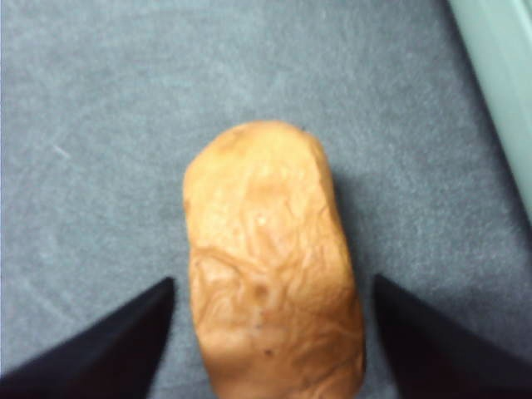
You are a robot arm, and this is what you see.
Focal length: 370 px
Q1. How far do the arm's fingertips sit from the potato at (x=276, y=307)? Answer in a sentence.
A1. The separation between the fingertips and the potato measures 3.4 cm.

